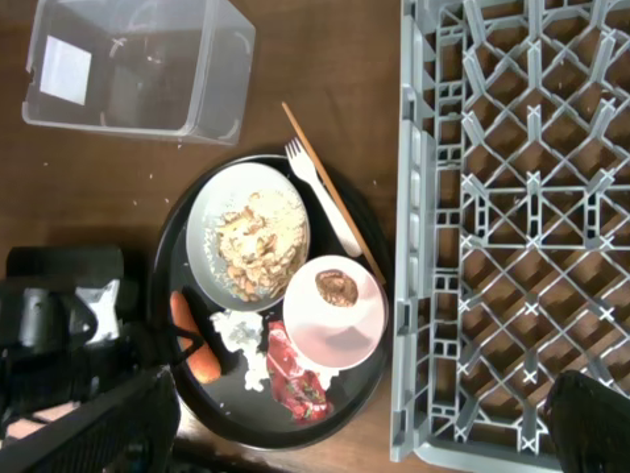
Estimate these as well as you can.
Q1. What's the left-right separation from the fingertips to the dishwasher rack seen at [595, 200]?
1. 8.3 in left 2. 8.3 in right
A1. 2

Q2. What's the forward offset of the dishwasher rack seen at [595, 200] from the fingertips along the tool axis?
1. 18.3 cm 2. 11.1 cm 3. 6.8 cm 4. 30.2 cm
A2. 4

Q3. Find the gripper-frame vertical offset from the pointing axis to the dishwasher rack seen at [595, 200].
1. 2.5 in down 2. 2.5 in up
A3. 1

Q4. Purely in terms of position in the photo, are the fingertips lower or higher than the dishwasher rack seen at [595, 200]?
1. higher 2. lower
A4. 2

